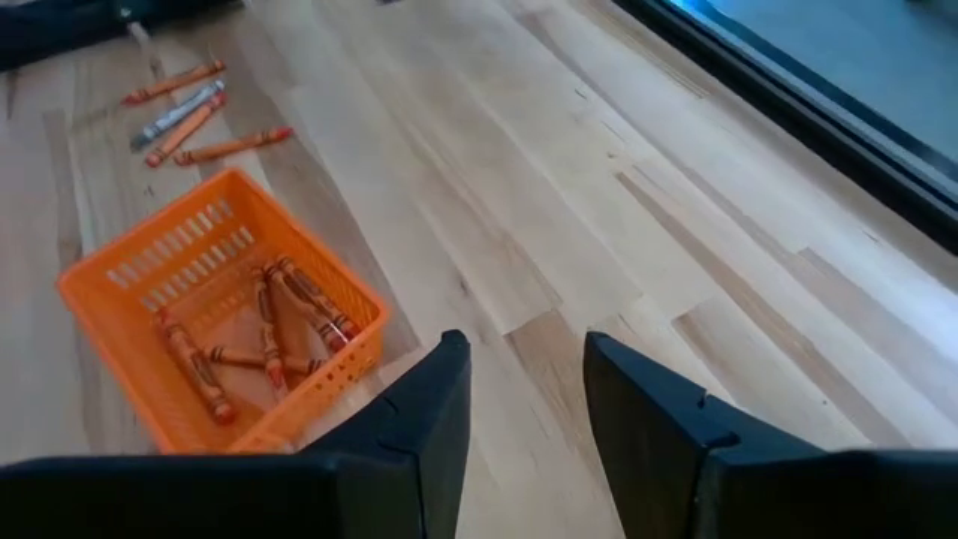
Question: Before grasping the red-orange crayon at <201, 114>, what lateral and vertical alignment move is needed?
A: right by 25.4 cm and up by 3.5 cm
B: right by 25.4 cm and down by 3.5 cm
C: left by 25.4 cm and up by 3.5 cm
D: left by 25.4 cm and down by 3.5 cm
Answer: C

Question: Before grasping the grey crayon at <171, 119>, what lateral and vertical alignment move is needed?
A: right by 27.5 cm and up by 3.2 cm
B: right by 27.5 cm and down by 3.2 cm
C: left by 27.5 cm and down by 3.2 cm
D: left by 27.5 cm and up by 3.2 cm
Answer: D

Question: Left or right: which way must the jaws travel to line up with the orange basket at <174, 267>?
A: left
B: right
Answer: A

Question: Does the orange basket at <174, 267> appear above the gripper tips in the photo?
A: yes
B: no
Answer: A

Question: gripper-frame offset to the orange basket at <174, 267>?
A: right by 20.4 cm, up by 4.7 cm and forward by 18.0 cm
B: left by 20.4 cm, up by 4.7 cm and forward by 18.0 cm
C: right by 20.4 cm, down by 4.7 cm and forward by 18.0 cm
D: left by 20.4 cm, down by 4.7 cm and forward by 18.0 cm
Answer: D

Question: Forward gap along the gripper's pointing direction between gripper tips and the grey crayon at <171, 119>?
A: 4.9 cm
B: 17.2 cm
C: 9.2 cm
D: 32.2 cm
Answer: D

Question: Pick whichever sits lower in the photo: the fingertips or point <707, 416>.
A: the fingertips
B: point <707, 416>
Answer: B

